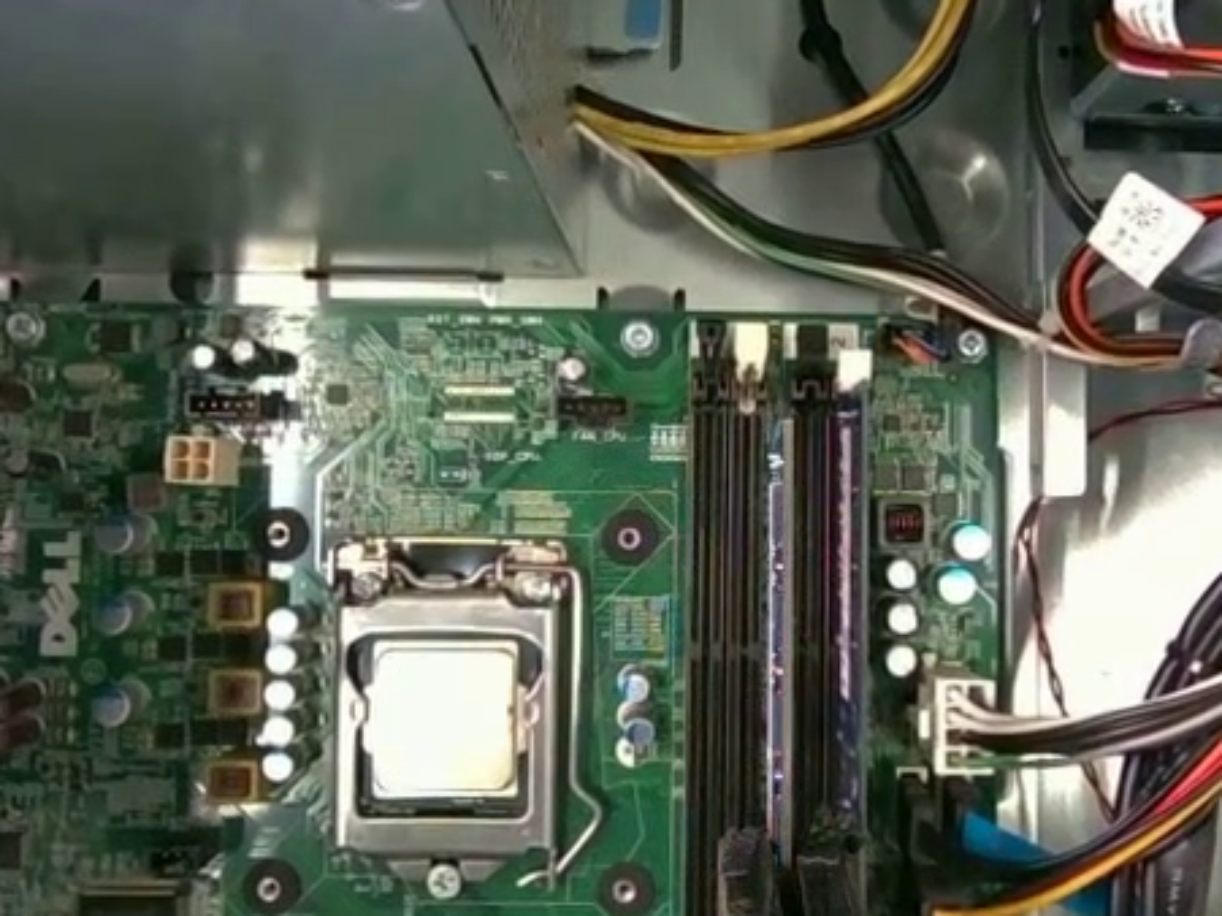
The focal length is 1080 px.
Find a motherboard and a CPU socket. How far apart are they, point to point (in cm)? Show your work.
Motherboard: pixel (364, 651), depth ≈ 22.6 cm
CPU socket: pixel (461, 632), depth ≈ 22.6 cm
Difference in the image plane ≈ 2.1 cm
Depth difference = 22.6 - 22.6 = 0.0 cm
Straight-line distance = sqrt(difference in the image plane^2 + depth difference^2) = sqrt(2.1^2 + 0.0^2) = 2.1 cm
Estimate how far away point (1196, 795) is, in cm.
18.0
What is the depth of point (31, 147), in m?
0.157
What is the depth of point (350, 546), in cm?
22.9
